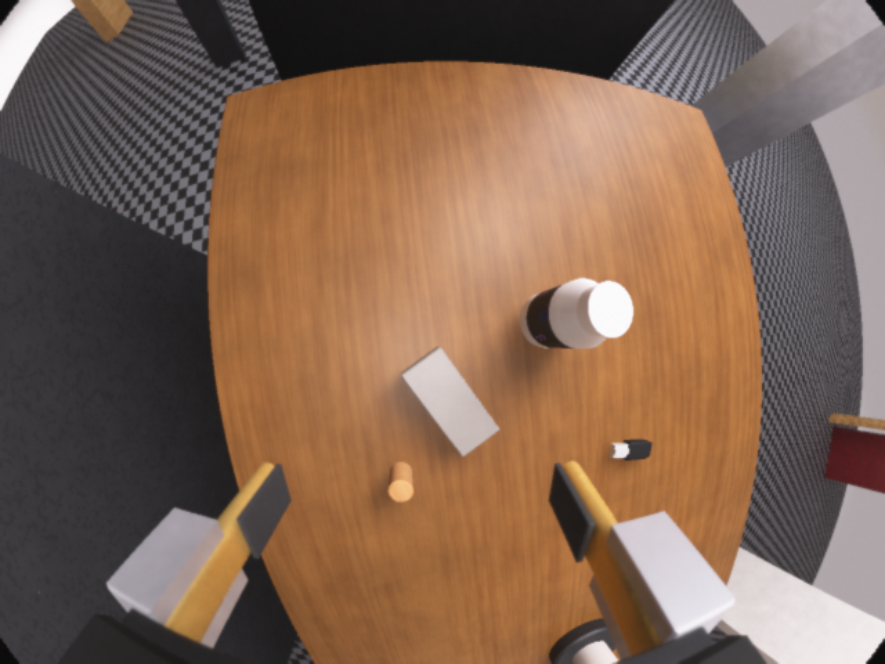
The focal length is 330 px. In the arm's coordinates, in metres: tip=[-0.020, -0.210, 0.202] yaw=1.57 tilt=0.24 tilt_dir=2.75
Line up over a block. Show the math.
Block: at (450, 401)
Where the gripper would land: (410, 418)
Error right in the picture ≈ 0.026 m
Error up in the picture ≈ 0.016 m
Picture right, in the arm's axes = (cos(yaw), sin(yaw)) = (cos(1.57), sin(1.57)) = (0.001, 1.000)
Picture up, in the arm's axes = (-sin(yaw), cos(yaw)) = (-1.000, 0.001)
Move = error right · picture right + error up · picture up = 0.026 · (0.001, 1.000) + 0.016 · (-1.000, 0.001) = (-0.016, 0.026) m
Target = tip + move = (-0.020, -0.210) + (-0.016, 0.026) = (-0.036, -0.184) m
Distance to move = √((-0.016)² + 0.026²) = 0.031 m
Lined up before moving (within 0.02 m)? 0.031 ≥ 0.02, so no
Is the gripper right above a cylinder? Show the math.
Cylinder: at (400, 482)
Where the gripper would land: (410, 418)
Error right in the picture ≈ -0.009 m
Error up in the picture ≈ -0.035 m
Picture right, in the arm's axes = (cos(yaw), sin(yaw)) = (cos(1.57), sin(1.57)) = (0.001, 1.000)
Picture up, in the arm's axes = (-sin(yaw), cos(yaw)) = (-1.000, 0.001)
Move = error right · picture right + error up · picture up = -0.009 · (0.001, 1.000) + (-0.035) · (-1.000, 0.001) = (0.035, -0.009) m
Target = tip + move = (-0.020, -0.210) + (0.035, -0.009) = (0.015, -0.219) m
Distance to move = √(0.035² + (-0.009)²) = 0.036 m
Lined up (within 0.02 m)? 0.036 ≥ 0.02, so no
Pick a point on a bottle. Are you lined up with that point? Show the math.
Bottle: at (577, 314)
Where the gripper would land: (410, 418)
Error right in the picture ≈ 0.092 m
Error up in the picture ≈ 0.070 m
Picture right, in the arm's axes = (cos(yaw), sin(yaw)) = (cos(1.57), sin(1.57)) = (0.001, 1.000)
Picture up, in the arm's axes = (-sin(yaw), cos(yaw)) = (-1.000, 0.001)
Move = error right · picture right + error up · picture up = 0.092 · (0.001, 1.000) + 0.070 · (-1.000, 0.001) = (-0.070, 0.092) m
Target = tip + move = (-0.020, -0.210) + (-0.070, 0.092) = (-0.090, -0.118) m
Distance to move = √((-0.070)² + 0.092²) = 0.116 m
Lined up (within 0.02 m)? 0.116 ≥ 0.02, so no
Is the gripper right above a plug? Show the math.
Plug: at (631, 450)
Where the gripper would land: (410, 418)
Error right in the picture ≈ 0.188 m
Error up in the picture ≈ -0.043 m
Picture right, in the arm's axes = (cos(yaw), sin(yaw)) = (cos(1.57), sin(1.57)) = (0.001, 1.000)
Picture up, in the arm's axes = (-sin(yaw), cos(yaw)) = (-1.000, 0.001)
Move = error right · picture right + error up · picture up = 0.188 · (0.001, 1.000) + (-0.043) · (-1.000, 0.001) = (0.043, 0.188) m
Target = tip + move = (-0.020, -0.210) + (0.043, 0.188) = (0.023, -0.022) m
Distance to move = √(0.043² + 0.188²) = 0.193 m
Lined up (within 0.02 m)? 0.193 ≥ 0.02, so no
